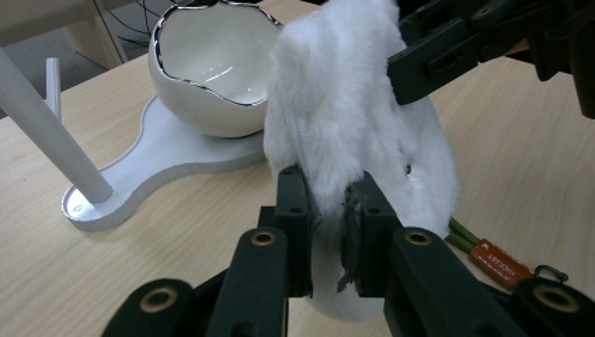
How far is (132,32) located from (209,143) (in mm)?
1946

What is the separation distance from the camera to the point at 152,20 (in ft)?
6.222

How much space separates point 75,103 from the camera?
0.368 m

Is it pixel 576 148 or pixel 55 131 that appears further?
pixel 576 148

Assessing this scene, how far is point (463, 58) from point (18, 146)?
40.9 cm

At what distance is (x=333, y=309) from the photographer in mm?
109

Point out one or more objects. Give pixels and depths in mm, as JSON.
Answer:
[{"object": "orange tag", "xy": [500, 261], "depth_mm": 212}, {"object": "plush pouch", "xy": [351, 106], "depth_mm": 98}]

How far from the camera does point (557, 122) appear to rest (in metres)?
0.326

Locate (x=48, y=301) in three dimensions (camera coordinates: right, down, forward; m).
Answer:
(-0.171, 0.093, 0.209)

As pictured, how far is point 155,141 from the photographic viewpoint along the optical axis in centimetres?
29.6

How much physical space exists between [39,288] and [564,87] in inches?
22.14

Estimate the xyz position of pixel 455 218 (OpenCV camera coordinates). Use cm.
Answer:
(13.2, 4.2, 25.0)

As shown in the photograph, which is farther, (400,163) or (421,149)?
(421,149)

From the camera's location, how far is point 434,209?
12.9cm

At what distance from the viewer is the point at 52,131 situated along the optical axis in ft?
0.652

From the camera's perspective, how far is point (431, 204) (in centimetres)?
12.8

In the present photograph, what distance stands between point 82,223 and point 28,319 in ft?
0.224

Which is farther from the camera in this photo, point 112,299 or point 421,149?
point 112,299
